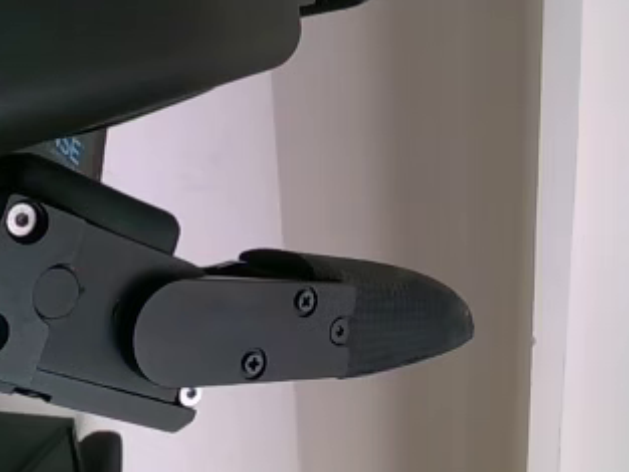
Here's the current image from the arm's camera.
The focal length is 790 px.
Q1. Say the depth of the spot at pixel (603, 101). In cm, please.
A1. 51.4 cm

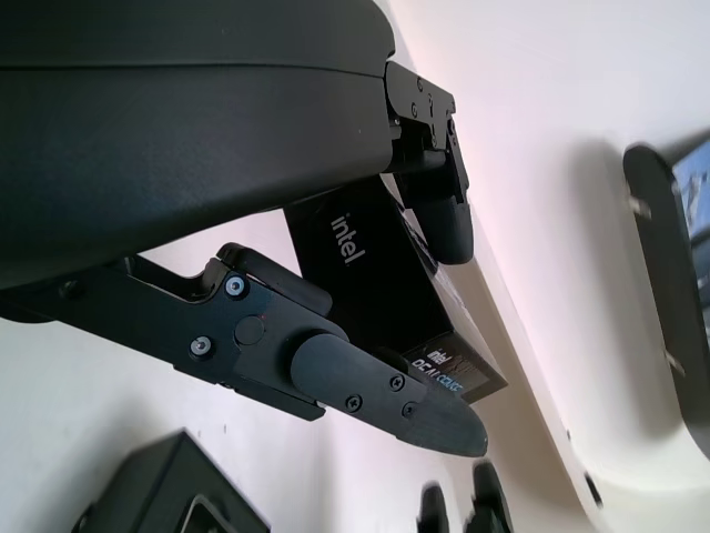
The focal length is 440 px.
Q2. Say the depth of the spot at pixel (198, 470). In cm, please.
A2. 19.2 cm

